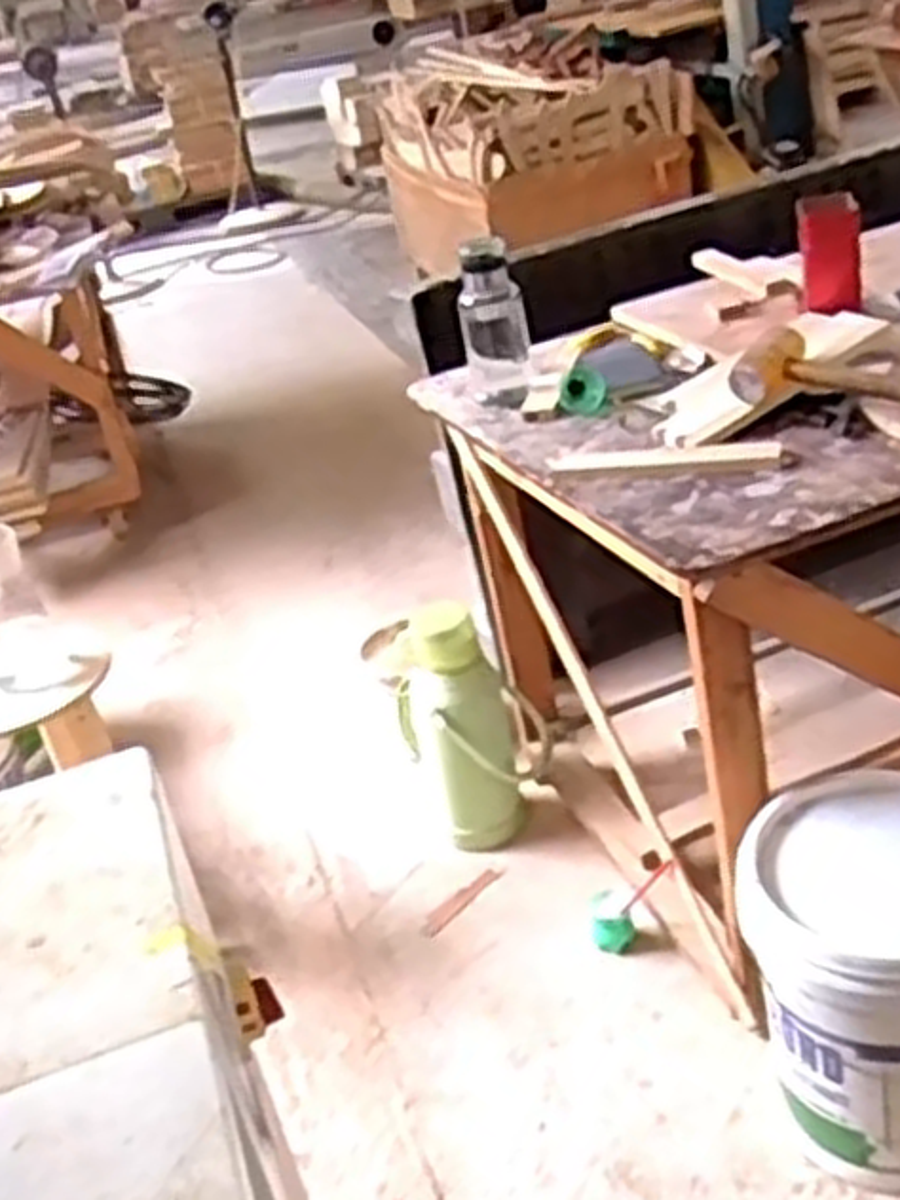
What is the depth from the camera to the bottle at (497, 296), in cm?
189.3
